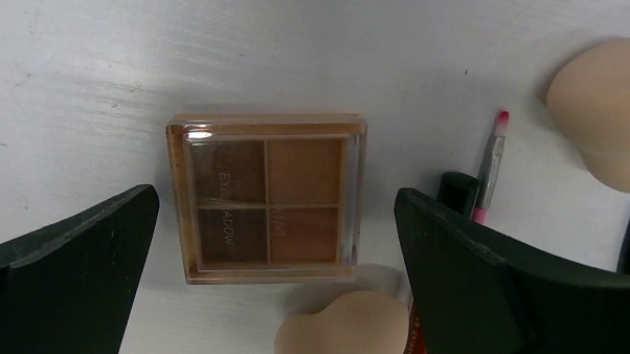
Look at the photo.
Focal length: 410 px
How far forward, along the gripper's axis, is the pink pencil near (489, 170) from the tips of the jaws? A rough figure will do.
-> 9 millimeters
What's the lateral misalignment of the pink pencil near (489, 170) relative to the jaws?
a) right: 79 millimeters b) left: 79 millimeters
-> a
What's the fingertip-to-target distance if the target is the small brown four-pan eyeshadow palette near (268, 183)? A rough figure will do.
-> 6 millimeters
